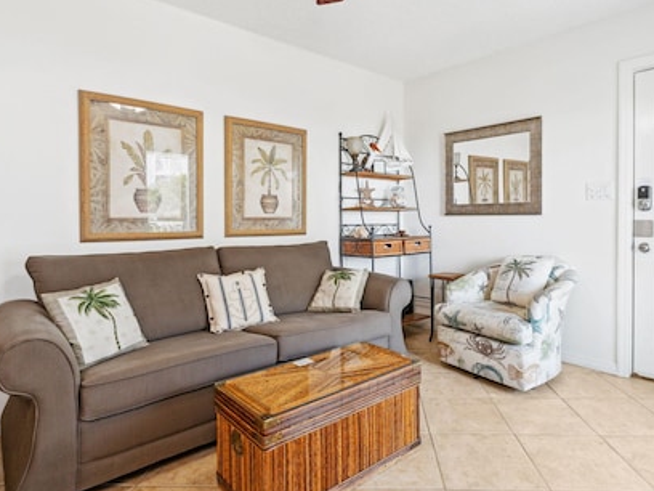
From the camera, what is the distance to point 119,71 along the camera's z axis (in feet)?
8.71

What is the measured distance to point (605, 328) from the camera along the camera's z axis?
286 cm

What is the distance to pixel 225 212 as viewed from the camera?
3149mm

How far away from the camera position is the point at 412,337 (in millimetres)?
3846

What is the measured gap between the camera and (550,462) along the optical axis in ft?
6.16

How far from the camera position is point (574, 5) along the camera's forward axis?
2531 mm

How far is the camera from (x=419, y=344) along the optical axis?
3645 millimetres

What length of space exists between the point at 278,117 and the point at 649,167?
2.74 m

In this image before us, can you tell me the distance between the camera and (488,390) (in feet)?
8.72

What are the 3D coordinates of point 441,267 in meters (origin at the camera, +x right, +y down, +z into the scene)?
(1.13, 0.20, 3.97)

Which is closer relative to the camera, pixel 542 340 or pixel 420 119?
pixel 542 340

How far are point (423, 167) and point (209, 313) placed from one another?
2550 millimetres

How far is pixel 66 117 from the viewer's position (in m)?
2.51

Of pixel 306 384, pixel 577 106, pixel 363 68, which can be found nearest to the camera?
pixel 306 384

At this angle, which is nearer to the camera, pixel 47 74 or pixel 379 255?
pixel 47 74

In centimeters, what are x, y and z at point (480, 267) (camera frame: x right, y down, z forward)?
(139, 19, 362)

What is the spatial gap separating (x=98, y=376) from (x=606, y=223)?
10.4 ft

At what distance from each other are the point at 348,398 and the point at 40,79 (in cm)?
239

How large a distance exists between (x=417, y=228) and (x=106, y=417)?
313cm

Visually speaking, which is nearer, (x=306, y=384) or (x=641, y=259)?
(x=306, y=384)

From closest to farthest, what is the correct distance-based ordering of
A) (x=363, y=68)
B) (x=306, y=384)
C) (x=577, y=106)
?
(x=306, y=384) < (x=577, y=106) < (x=363, y=68)

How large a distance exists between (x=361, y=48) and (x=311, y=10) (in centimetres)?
75

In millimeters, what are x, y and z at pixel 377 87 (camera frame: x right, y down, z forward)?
(521, -1588, 4035)
